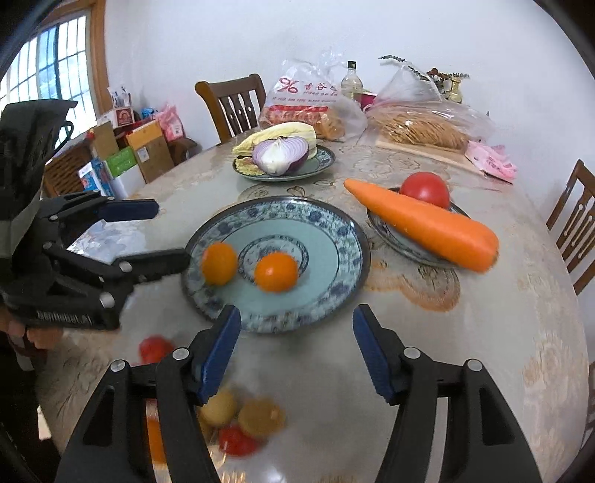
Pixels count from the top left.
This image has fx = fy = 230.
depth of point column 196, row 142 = 150.4 centimeters.
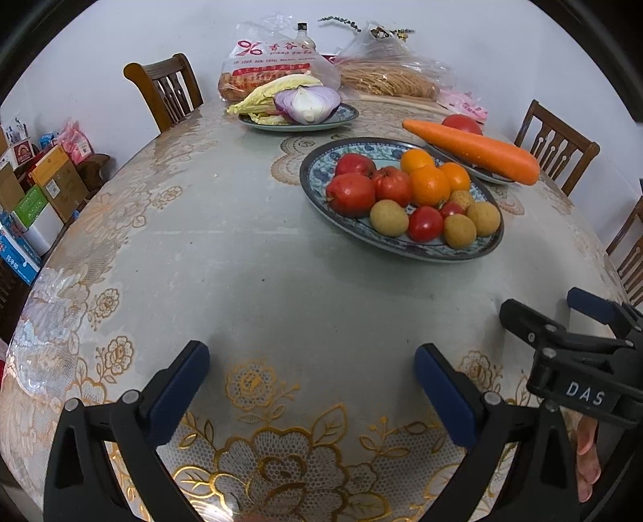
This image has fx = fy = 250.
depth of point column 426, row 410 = 9.6 centimeters.
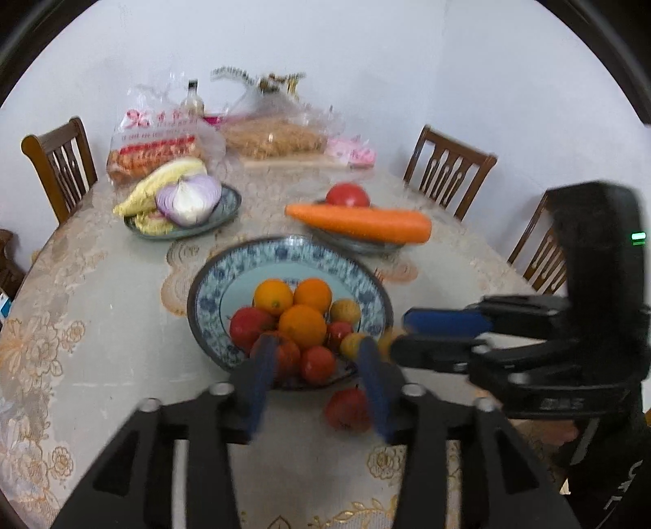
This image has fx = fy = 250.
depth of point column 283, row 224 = 33.6 centimeters.
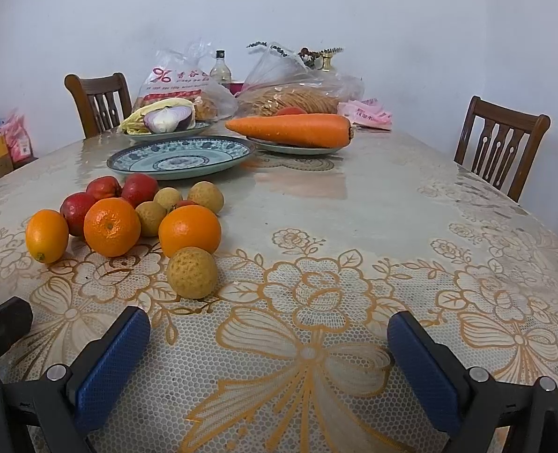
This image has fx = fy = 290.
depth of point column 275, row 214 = 22.1 centimeters.
